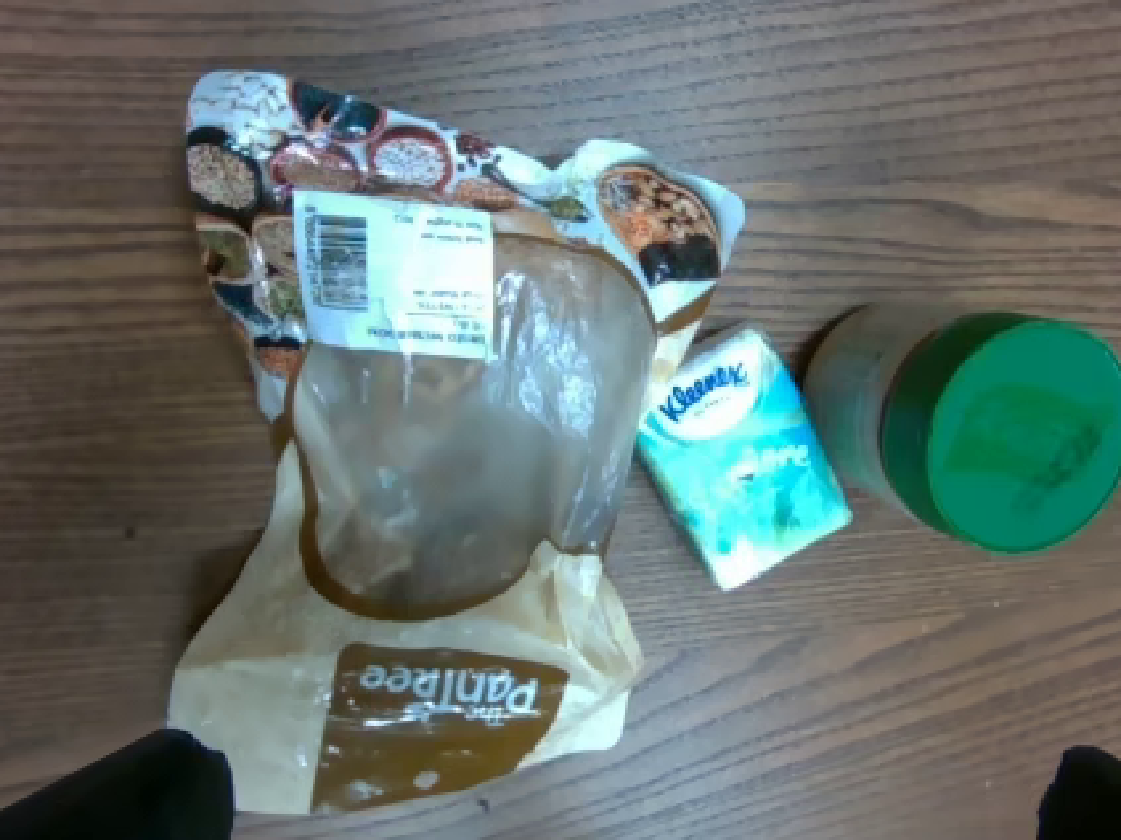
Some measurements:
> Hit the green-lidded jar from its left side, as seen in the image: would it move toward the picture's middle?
no
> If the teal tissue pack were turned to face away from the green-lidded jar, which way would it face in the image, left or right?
left
